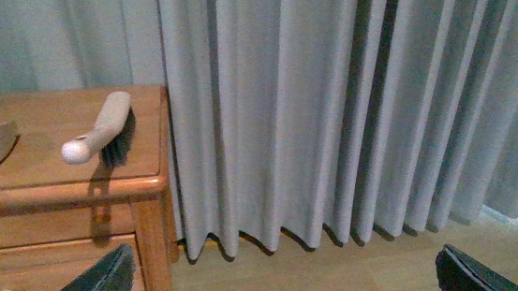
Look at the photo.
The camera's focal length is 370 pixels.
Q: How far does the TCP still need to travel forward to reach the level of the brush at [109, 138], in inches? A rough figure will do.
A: 13 inches from the fingertips.
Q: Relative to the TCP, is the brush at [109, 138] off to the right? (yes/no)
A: No
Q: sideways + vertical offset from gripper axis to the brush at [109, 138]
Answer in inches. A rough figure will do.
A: The gripper should go 7 inches left and 5 inches down.
